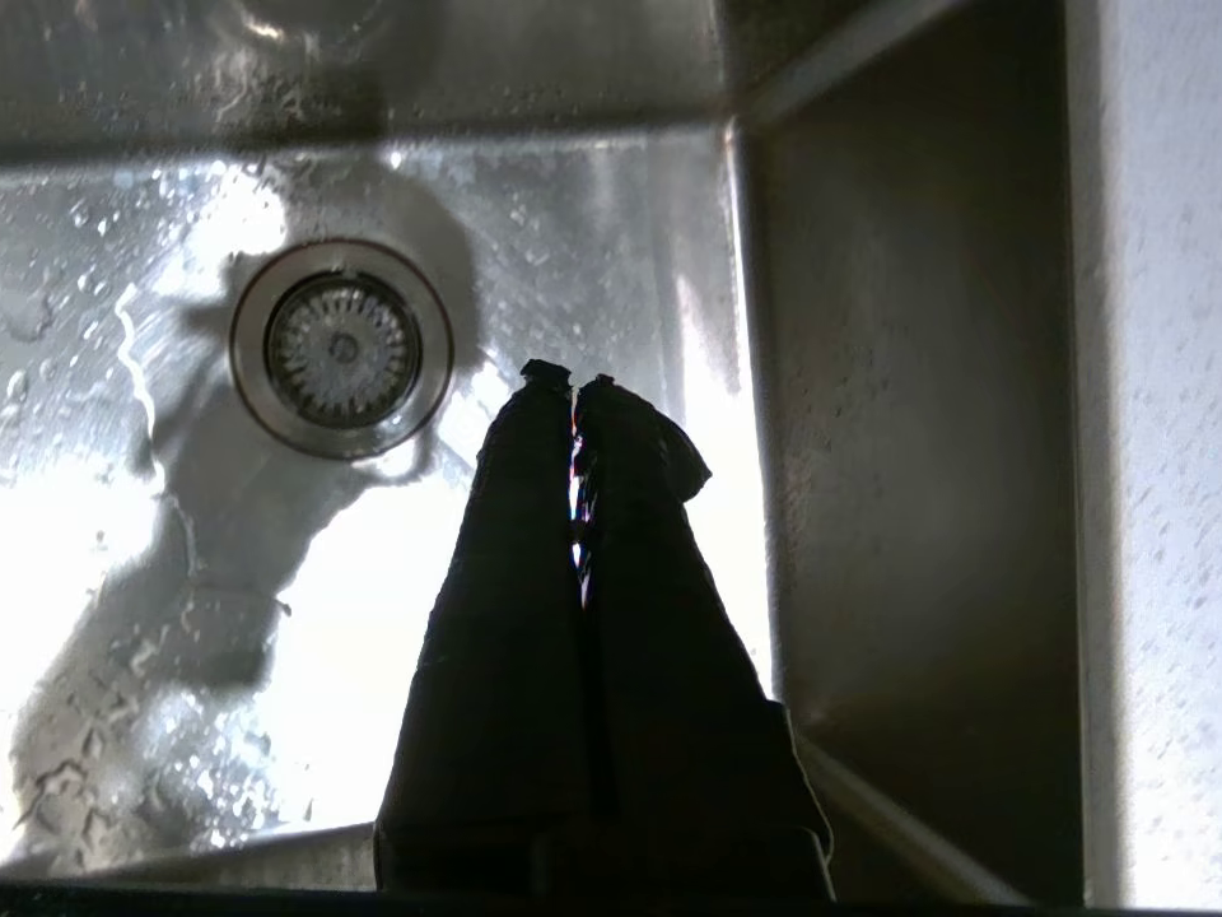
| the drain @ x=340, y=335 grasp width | 11.7 centimeters |
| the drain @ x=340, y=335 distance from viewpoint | 45.1 centimeters |
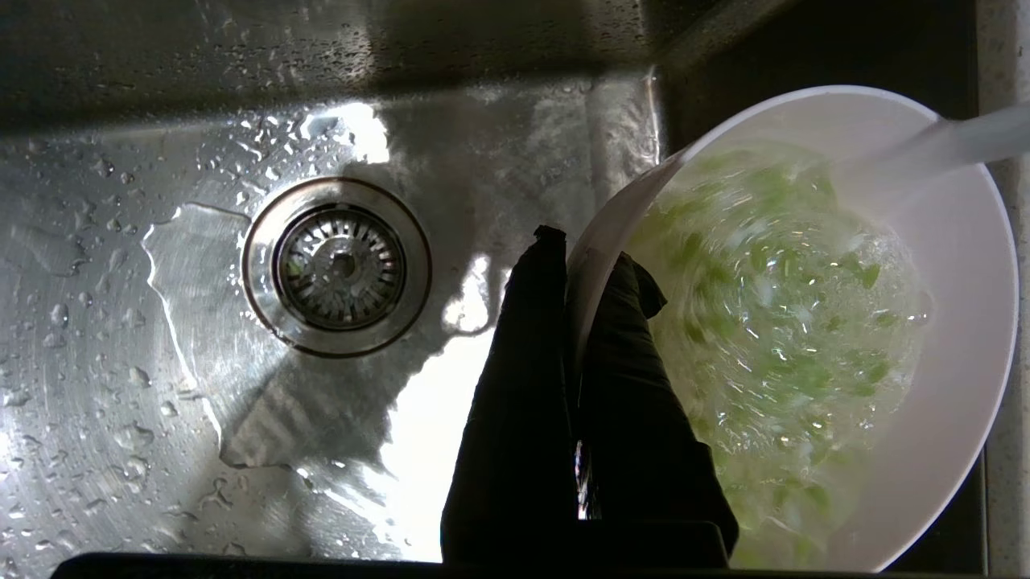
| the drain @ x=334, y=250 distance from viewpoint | 34.5 centimeters |
